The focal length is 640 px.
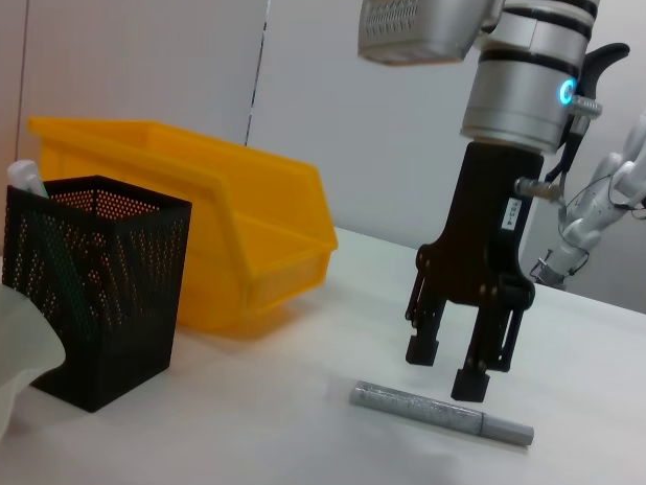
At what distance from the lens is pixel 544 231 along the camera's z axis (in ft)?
8.206

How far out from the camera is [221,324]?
1.476 ft

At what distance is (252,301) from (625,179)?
5.358 ft

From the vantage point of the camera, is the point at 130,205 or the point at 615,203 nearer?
the point at 130,205

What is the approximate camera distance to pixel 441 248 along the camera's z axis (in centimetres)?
37.1

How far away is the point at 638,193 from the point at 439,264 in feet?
5.330

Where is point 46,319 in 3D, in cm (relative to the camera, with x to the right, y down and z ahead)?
(-14.9, 4.1, 34.4)

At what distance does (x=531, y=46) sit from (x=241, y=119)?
0.586 metres

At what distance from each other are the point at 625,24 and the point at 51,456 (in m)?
2.440

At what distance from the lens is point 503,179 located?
1.119 ft

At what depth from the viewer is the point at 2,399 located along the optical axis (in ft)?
0.823

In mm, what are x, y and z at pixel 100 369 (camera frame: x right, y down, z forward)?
(-118, 68, 341)

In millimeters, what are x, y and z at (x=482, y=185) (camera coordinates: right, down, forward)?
(86, -31, 346)

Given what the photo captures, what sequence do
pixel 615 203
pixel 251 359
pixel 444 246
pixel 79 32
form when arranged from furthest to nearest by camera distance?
pixel 615 203
pixel 79 32
pixel 251 359
pixel 444 246

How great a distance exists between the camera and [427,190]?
0.841 m

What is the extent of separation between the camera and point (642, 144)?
201.5 cm

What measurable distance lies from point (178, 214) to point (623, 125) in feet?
7.641

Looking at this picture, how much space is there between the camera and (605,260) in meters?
2.400

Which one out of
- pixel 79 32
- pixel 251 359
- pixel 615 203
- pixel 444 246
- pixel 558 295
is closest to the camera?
pixel 444 246

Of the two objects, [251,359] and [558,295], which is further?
[558,295]

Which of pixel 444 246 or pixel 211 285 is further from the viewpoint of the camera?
pixel 211 285

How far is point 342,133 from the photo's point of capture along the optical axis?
0.854 meters

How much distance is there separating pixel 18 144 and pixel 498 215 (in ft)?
1.301
